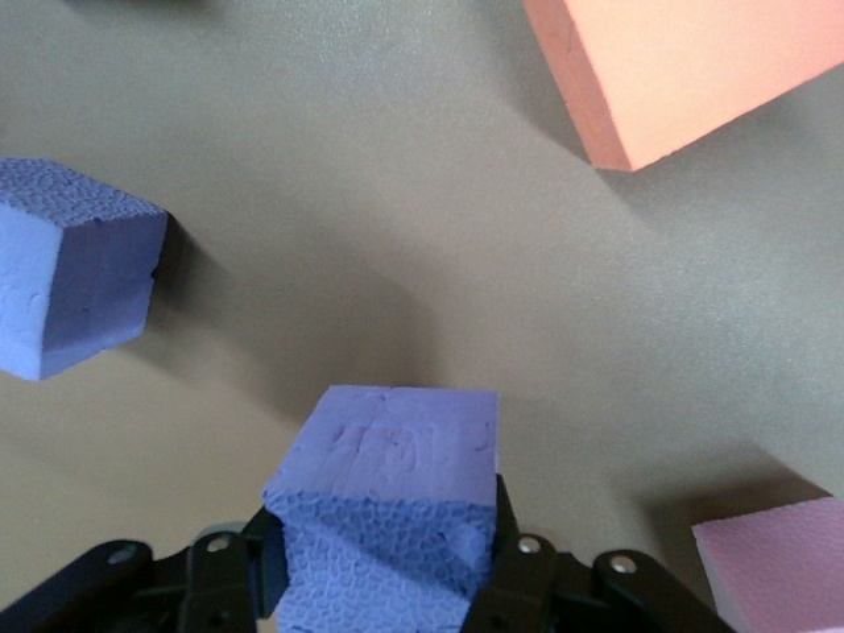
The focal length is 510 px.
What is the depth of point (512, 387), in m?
0.219
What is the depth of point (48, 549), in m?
0.281
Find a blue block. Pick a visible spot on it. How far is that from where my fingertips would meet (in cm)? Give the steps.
Where the fingertips would meet: at (394, 515), depth ≈ 16.4 cm
Blue block: at (81, 243), depth ≈ 16.9 cm
Forward = object depth − fingertip depth = 16.9 − 16.4 = 0.5 cm
Right of the fingertips ≈ -10.5 cm
Down from the fingertips ≈ -8.9 cm
Straight-line distance = √(forward² + right² + down²) = √(0.5² + (-10.5)² + (-8.9)²) = 13.8 cm
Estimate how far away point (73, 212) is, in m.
0.173
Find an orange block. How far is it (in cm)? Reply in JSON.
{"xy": [652, 73], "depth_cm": 12.7}
